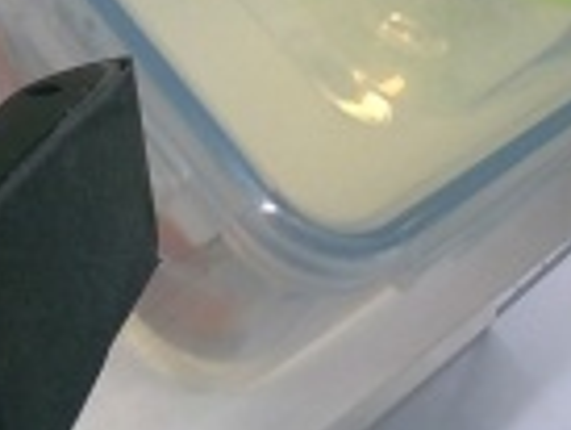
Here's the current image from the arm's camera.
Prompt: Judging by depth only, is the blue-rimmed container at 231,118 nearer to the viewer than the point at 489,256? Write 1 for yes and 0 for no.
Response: 1

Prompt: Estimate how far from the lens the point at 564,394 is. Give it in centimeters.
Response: 50.0 centimeters

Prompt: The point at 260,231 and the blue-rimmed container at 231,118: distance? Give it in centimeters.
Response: 2.1 centimeters

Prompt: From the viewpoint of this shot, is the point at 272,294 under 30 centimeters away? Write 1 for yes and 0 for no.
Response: 1

